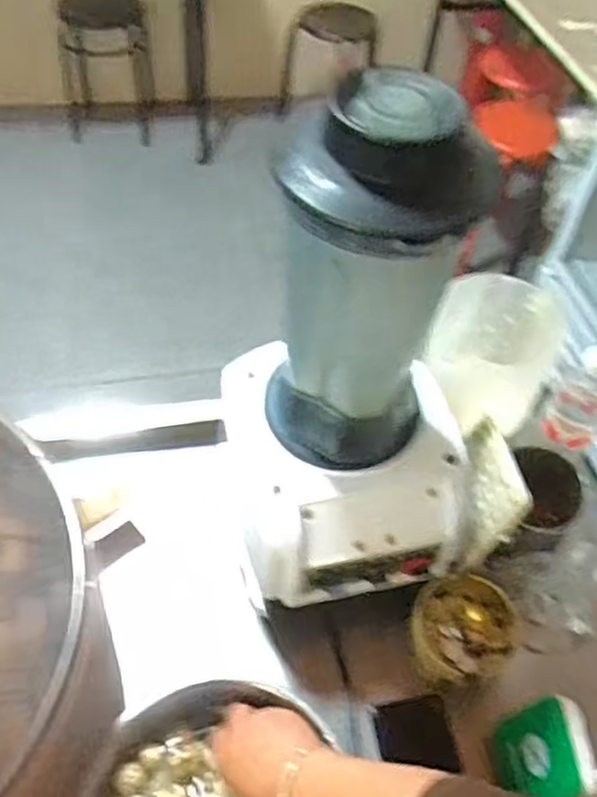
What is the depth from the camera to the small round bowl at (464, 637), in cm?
79.9
